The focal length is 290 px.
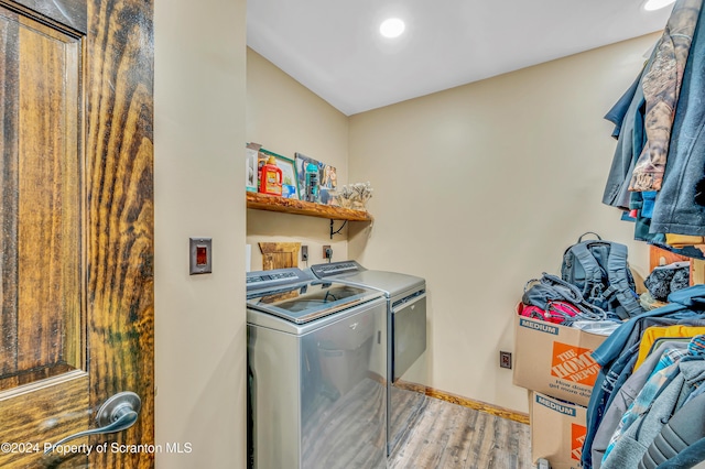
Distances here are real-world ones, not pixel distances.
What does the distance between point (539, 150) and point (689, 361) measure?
5.58ft

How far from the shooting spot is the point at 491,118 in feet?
7.23

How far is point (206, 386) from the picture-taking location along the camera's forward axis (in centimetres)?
99

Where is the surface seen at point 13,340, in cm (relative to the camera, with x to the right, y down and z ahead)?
(-56, 18, 47)

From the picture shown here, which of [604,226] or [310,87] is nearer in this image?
[604,226]

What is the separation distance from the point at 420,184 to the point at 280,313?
5.71 ft

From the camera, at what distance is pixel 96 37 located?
1.83ft

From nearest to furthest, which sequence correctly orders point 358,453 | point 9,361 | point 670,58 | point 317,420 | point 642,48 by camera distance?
point 9,361 < point 670,58 < point 317,420 < point 358,453 < point 642,48

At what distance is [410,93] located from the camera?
241 centimetres

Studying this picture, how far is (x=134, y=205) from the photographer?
624 mm

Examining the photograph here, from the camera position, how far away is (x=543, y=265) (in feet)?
6.65

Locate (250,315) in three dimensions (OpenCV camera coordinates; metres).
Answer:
(-0.43, 0.34, 1.21)

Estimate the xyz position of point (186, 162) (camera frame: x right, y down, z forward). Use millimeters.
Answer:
(-535, -233, 920)

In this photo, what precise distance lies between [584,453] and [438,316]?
1344 millimetres

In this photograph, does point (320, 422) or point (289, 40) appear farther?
point (289, 40)

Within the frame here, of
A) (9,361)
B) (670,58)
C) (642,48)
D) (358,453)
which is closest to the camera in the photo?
(9,361)

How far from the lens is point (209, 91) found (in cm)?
98

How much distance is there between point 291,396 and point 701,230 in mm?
1325

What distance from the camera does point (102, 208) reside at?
1.86ft

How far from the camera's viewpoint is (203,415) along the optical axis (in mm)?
981

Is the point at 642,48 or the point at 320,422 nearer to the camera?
the point at 320,422

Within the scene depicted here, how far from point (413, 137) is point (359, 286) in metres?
1.47

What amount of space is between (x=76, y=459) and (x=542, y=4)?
2.45 m
